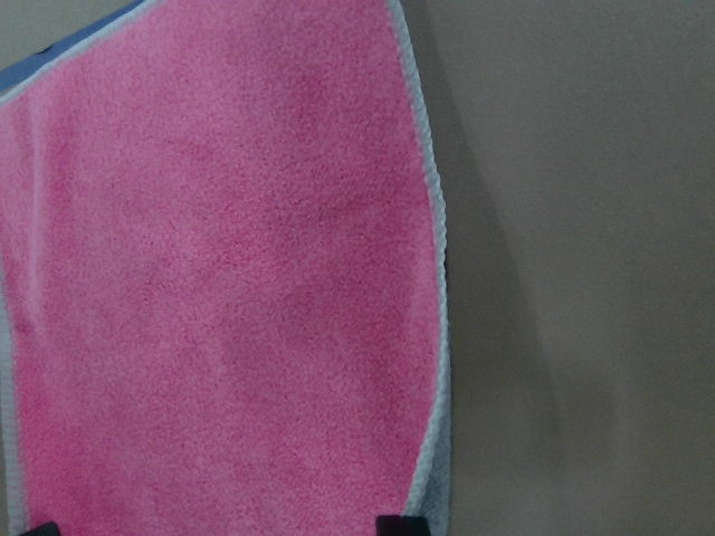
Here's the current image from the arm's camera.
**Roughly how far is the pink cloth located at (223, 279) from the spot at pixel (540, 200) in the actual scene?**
around 12 cm

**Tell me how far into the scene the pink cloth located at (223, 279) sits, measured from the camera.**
around 21 cm

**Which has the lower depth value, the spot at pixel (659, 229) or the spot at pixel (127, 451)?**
the spot at pixel (659, 229)

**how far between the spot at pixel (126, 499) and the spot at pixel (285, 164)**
around 17 cm

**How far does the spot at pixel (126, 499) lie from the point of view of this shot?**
around 24 cm

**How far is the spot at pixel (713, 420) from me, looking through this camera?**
around 15 cm

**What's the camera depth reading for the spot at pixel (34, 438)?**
around 27 cm

